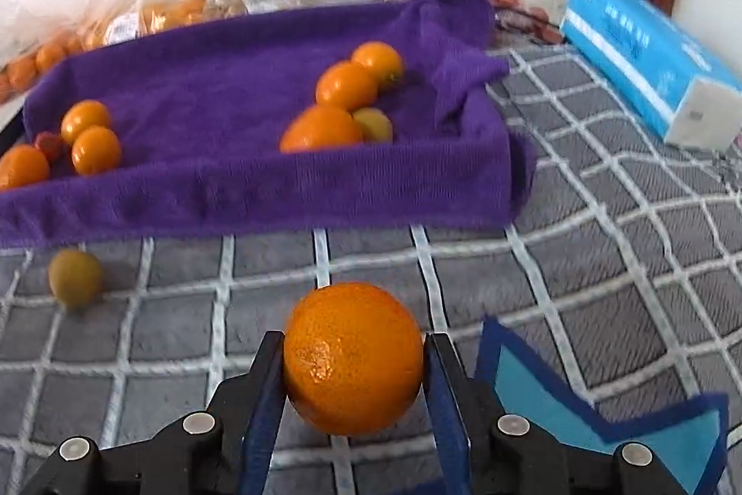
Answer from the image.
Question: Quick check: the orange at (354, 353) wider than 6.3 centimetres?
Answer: no

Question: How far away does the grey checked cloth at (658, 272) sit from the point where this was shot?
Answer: ~151 millimetres

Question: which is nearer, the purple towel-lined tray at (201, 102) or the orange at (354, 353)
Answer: the orange

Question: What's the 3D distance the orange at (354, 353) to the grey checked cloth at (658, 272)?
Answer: ~143 millimetres

